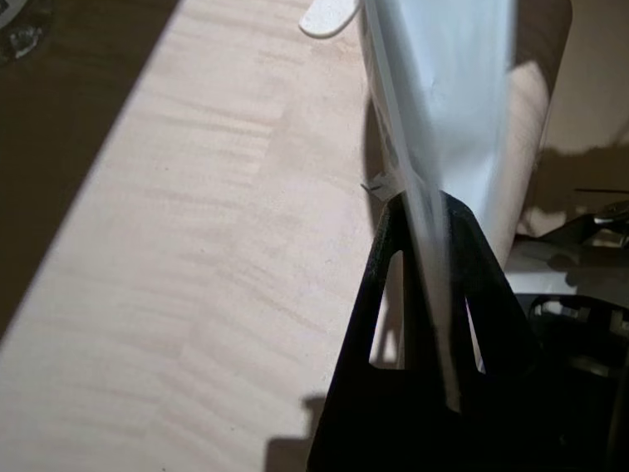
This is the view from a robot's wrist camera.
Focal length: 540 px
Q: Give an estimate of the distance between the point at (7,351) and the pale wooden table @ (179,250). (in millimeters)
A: 86 mm or so.
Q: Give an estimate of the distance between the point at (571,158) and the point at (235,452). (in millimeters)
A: 1043 mm or so.
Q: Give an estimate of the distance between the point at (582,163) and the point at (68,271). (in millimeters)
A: 1058 mm or so.
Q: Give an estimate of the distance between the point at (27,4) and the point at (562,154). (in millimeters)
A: 1036 mm or so.
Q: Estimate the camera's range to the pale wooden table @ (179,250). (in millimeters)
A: 263 mm from the camera.
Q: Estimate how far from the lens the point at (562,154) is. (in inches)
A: About 42.4 in.
